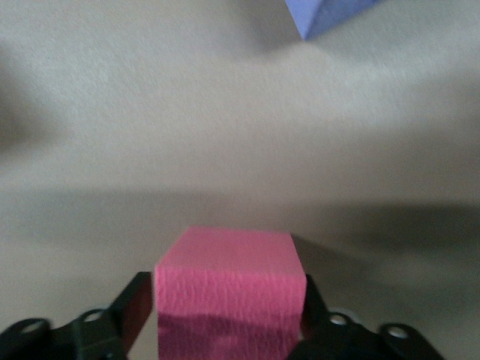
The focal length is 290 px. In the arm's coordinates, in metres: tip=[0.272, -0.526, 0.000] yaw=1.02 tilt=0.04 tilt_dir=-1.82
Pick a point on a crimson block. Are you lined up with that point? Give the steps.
Crimson block: pixel (229, 296)
Going straight down, the gripper lands at: (224, 293)
Error right in the picture ≈ 0.008 m
Error up in the picture ≈ 0.024 m
Picture right, in the arm's axes = (cos(yaw), sin(yaw)) = (cos(1.02), sin(1.02)) = (0.523, 0.852)
Picture up, in the arm's axes = (-sin(yaw), cos(yaw)) = (-0.852, 0.523)
Move = error right * picture right + error up * picture up = 0.008 * (0.523, 0.852) + 0.024 * (-0.852, 0.523) = (-0.016, 0.019) m
Goal = tip + move = (0.272, -0.526) + (-0.016, 0.019) = (0.256, -0.507) m
Length of the move = sqrt((-0.016)^2 + 0.019^2) = 0.025 m
Lined up (within 0.02 m)? 0.025 >= 0.02, so no
